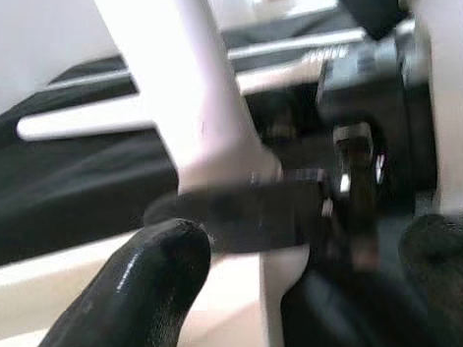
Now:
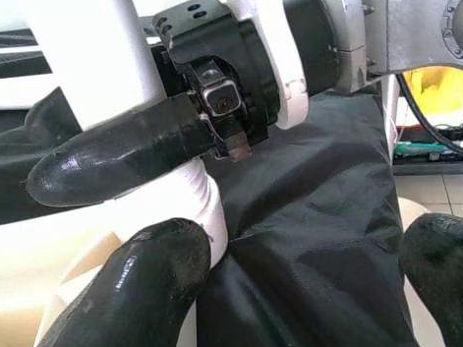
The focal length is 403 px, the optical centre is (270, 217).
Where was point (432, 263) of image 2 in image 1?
on the gripper
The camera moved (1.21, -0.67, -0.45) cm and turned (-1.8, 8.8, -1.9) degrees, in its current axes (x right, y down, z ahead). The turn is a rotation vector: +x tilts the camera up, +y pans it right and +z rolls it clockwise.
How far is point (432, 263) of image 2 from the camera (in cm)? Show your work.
Same point in image 1: it moves with the camera, so can't triangulate
Depth by eye ≈ 8.7 cm
